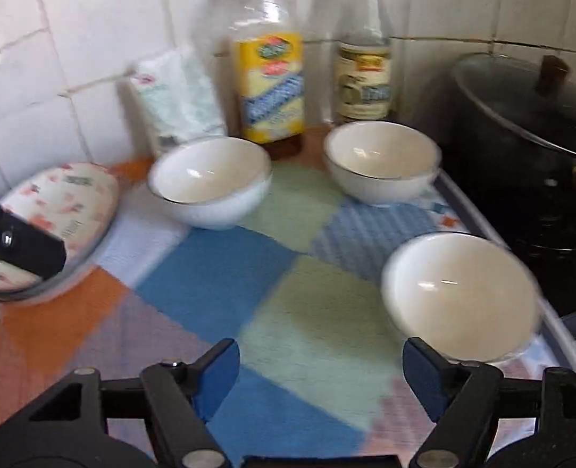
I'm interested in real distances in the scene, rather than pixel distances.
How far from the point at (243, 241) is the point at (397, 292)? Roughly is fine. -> 17 centimetres.
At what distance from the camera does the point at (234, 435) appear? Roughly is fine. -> 25 centimetres.
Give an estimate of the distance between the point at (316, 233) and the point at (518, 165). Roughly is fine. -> 23 centimetres.
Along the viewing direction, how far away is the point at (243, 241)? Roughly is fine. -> 39 centimetres.
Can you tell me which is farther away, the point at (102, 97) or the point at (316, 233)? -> The point at (102, 97).
